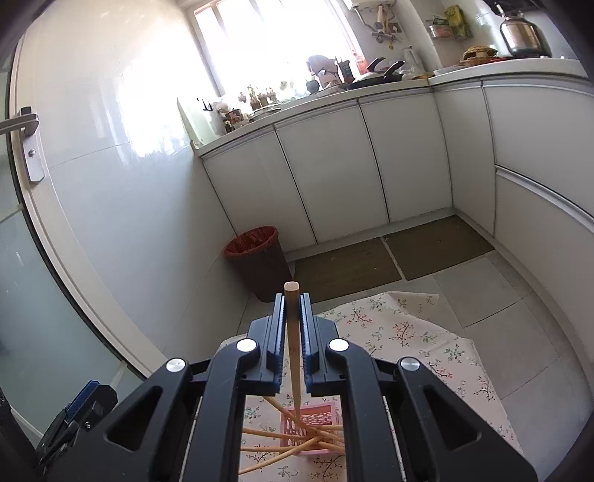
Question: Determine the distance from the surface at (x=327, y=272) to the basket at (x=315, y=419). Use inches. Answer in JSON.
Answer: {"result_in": 34.3}

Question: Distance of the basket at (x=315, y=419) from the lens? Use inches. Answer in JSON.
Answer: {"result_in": 10.0}

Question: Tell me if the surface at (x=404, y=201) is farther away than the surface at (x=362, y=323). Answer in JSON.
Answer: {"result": true}

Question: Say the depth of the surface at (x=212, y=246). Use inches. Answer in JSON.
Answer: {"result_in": 38.4}

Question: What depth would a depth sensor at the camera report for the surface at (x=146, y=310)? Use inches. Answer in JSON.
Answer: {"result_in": 20.8}

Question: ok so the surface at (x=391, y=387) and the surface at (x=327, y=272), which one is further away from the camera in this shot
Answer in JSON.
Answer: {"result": "surface at (x=327, y=272)"}

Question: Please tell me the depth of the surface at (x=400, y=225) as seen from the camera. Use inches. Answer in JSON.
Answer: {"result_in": 44.5}

